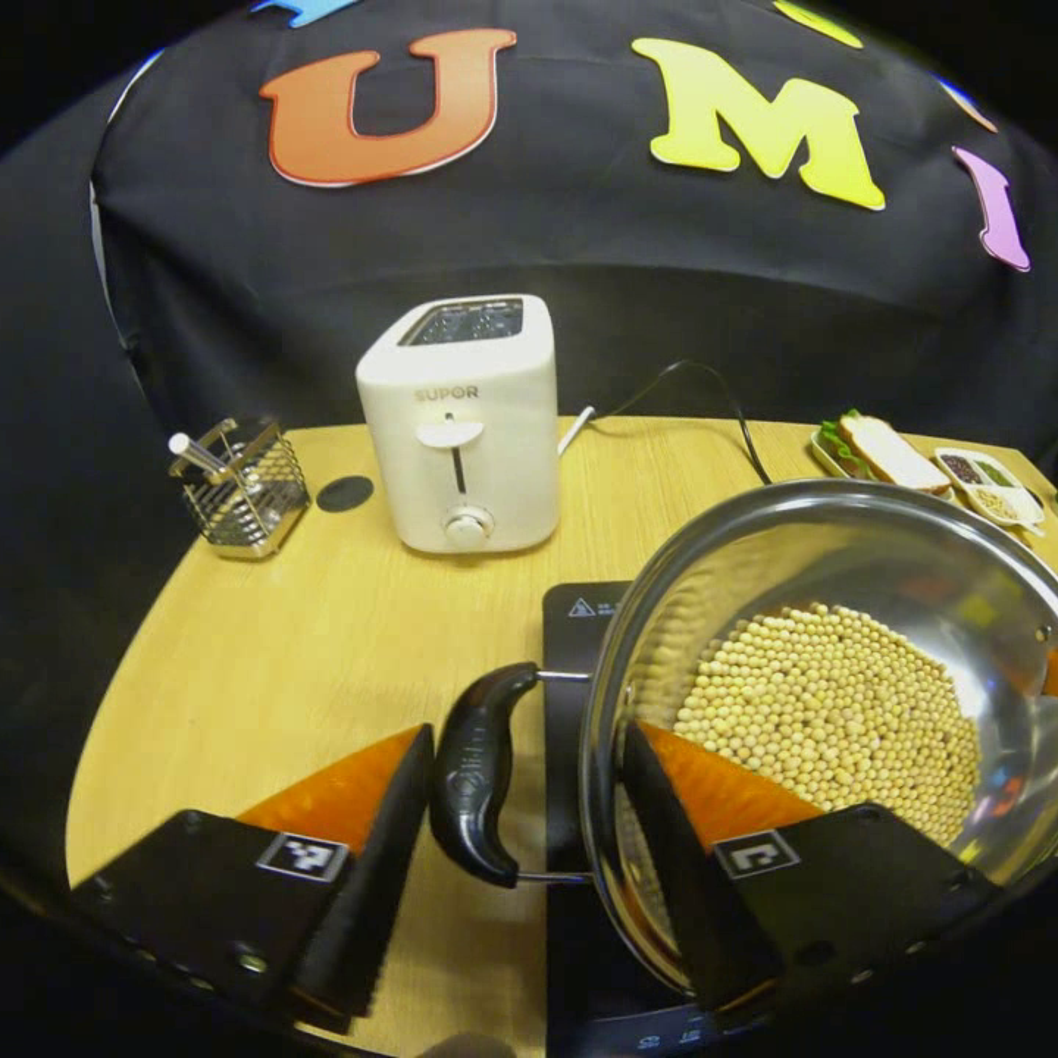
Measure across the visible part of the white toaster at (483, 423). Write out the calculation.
Real span ≈ 11.6 cm
Edge pixels: (370, 432), (556, 418)
Span in pixels = √((556 − 370)² + (432 − 418)²) = 187 px
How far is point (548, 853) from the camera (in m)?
0.155
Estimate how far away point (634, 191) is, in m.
0.381
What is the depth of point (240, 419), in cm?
33.9
